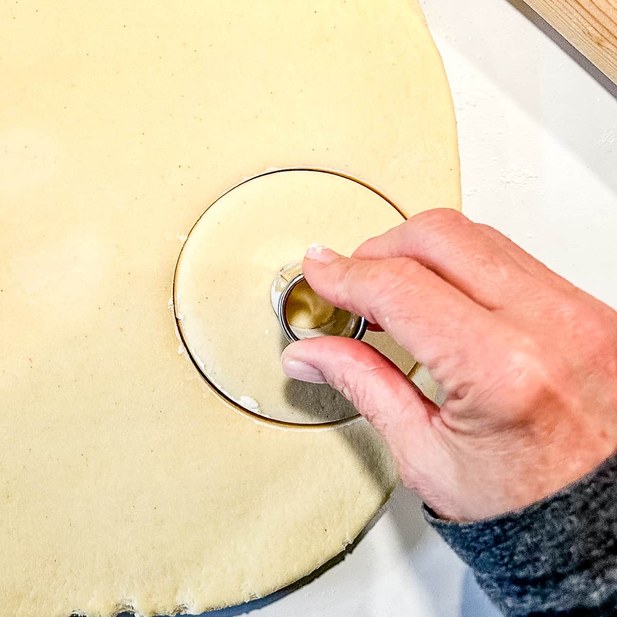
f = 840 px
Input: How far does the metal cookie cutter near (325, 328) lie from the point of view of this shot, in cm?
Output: The metal cookie cutter near (325, 328) is at a depth of 24.3 centimetres.
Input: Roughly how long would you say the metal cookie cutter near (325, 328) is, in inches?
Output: The object referred to as the metal cookie cutter near (325, 328) is roughly 1.1 inches long.
